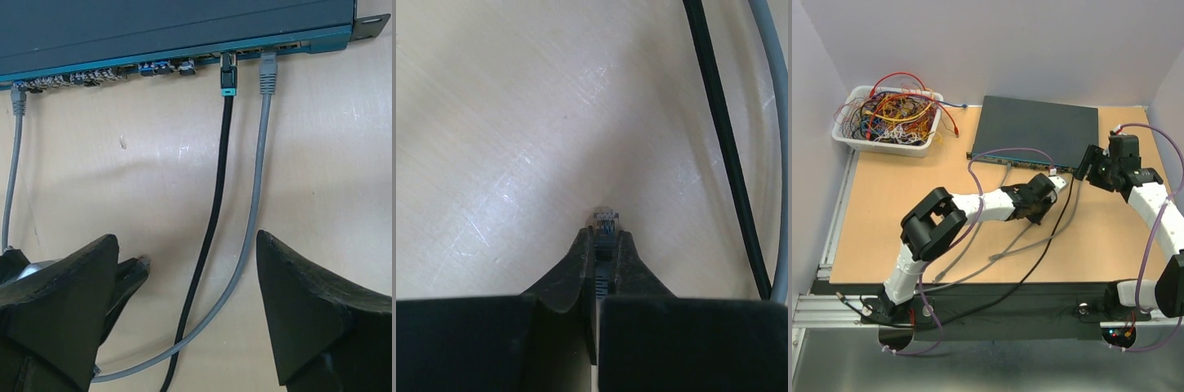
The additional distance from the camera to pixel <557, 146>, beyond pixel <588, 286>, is 55 millimetres.
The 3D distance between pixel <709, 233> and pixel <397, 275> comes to 148 millimetres.
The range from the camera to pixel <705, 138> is 142 millimetres.
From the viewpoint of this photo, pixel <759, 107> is 139 millimetres away.
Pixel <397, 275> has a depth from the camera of 154 millimetres.
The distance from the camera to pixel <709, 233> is 150 millimetres.
